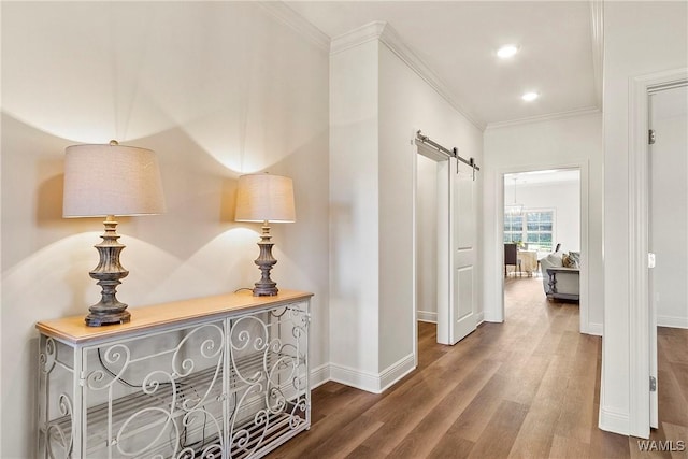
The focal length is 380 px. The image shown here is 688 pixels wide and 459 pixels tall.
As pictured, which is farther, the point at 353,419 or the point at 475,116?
the point at 475,116

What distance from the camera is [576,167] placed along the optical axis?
4.58m

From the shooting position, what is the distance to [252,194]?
81.1 inches

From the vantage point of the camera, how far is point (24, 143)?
1.43 meters

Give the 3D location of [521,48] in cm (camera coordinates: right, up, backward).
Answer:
(145, 148, -308)

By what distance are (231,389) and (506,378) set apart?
2162 mm

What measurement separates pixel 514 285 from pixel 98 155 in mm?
8557

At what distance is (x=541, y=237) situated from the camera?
1129 centimetres

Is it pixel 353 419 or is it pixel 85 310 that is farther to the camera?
pixel 353 419

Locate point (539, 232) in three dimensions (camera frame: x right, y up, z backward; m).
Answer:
(5.87, -0.10, -11.32)

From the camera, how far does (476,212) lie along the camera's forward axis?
476cm

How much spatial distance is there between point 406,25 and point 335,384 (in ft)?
8.89

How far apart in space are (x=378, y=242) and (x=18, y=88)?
2.09 meters

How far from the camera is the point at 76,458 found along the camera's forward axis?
49.9 inches

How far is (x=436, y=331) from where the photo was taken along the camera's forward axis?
13.7ft

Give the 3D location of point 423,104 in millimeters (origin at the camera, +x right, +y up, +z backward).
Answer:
(730, 1152, -3479)

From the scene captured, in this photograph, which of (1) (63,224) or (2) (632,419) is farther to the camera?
(2) (632,419)

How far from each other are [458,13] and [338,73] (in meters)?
0.95

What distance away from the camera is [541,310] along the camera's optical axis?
18.7 ft

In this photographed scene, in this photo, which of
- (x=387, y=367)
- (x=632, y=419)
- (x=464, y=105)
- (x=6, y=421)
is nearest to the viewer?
(x=6, y=421)

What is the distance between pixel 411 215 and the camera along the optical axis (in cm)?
324

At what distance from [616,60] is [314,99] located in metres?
1.92

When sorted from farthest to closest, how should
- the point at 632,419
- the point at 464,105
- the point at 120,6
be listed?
the point at 464,105
the point at 632,419
the point at 120,6
